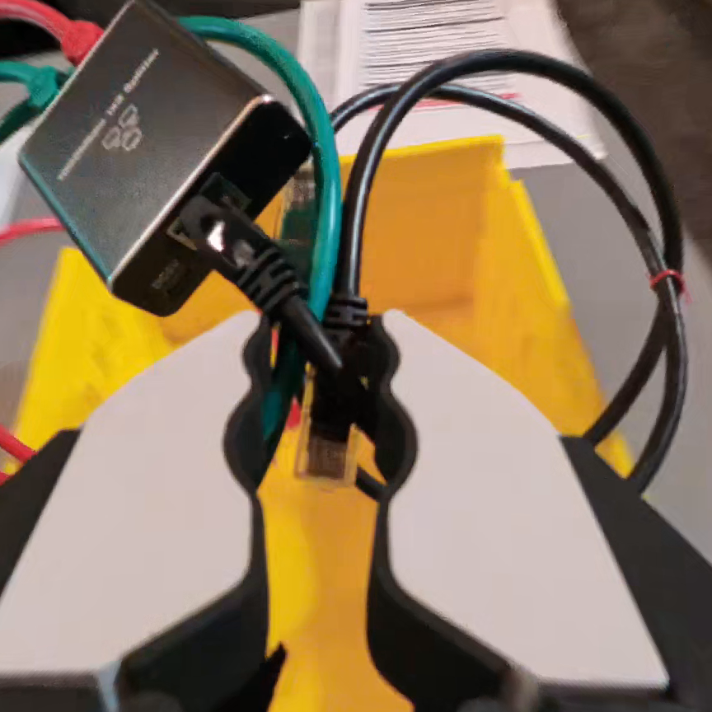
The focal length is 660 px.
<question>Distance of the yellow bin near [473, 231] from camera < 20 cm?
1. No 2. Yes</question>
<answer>1. No</answer>
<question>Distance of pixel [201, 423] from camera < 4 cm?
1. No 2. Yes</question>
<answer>1. No</answer>
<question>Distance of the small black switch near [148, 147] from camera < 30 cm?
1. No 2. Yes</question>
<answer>2. Yes</answer>
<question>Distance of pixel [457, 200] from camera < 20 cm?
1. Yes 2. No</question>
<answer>2. No</answer>
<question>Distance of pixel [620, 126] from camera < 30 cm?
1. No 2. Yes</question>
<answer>2. Yes</answer>
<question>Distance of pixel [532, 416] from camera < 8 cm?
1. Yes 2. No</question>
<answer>2. No</answer>
